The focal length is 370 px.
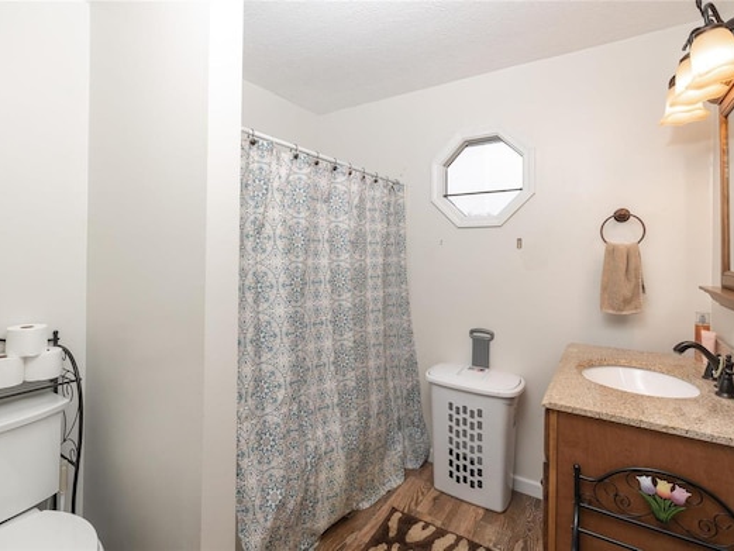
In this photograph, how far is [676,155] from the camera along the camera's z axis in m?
1.84

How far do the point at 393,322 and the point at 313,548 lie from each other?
1253 mm

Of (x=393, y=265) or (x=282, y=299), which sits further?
(x=393, y=265)

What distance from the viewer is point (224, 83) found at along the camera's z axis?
116 cm

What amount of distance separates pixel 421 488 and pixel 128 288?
6.23 feet

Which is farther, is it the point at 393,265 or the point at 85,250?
the point at 393,265

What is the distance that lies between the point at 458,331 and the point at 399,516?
1079 millimetres

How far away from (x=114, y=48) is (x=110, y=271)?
2.91 feet

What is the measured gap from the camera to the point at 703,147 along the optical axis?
70.8 inches

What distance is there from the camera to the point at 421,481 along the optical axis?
225cm

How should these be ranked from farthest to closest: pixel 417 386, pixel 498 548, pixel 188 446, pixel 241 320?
1. pixel 417 386
2. pixel 498 548
3. pixel 241 320
4. pixel 188 446

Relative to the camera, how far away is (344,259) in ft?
6.41

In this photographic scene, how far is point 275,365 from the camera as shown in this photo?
1.53 meters

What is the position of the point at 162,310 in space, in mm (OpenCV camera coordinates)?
(-706, 121, 1226)

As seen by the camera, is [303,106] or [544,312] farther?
[303,106]

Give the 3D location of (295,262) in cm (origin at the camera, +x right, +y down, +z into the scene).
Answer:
(-33, -6, 166)

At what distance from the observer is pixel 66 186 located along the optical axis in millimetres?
1433

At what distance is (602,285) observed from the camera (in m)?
1.92

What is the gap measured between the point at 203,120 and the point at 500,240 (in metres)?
1.73

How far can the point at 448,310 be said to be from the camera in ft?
7.89

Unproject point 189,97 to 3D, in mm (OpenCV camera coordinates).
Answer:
(-574, -570, 1151)

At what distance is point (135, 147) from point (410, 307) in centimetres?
181

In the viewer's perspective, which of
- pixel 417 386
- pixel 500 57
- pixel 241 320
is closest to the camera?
pixel 241 320
